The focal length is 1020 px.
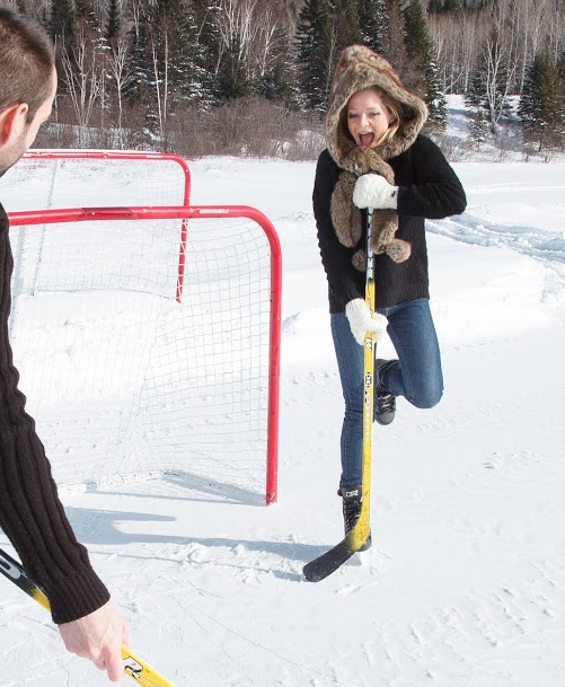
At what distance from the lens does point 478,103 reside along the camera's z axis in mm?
59419

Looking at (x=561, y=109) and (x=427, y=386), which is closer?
(x=427, y=386)

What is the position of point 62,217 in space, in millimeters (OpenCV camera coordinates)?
(-1024, -583, 4788)

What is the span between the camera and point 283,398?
6870mm

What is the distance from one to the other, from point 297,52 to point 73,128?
964 inches

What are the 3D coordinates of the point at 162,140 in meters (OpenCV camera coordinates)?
(-4.40, -7.33, 38.19)

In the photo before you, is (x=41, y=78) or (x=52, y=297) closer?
(x=41, y=78)

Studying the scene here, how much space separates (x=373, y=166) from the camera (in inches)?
164

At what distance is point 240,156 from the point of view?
3439 cm

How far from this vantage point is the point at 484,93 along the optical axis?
62.3 m

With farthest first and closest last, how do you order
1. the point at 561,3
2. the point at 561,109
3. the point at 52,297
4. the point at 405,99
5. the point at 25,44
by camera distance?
the point at 561,3 > the point at 561,109 > the point at 52,297 > the point at 405,99 > the point at 25,44

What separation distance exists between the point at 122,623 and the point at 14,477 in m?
0.34

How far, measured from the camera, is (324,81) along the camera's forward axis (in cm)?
5522

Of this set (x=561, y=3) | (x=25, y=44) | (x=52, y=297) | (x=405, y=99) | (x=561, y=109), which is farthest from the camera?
(x=561, y=3)

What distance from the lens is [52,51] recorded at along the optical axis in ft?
5.92

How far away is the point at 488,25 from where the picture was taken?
6905 centimetres

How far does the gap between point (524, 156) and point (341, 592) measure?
150ft

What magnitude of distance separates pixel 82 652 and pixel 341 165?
2.93 metres

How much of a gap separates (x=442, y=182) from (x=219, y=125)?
3573 cm

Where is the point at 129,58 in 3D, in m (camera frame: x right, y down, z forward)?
(-7.71, -14.09, 52.53)

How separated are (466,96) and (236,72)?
18.5 m

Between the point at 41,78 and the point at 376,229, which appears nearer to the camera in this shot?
the point at 41,78

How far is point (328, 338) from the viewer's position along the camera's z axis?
8.05m
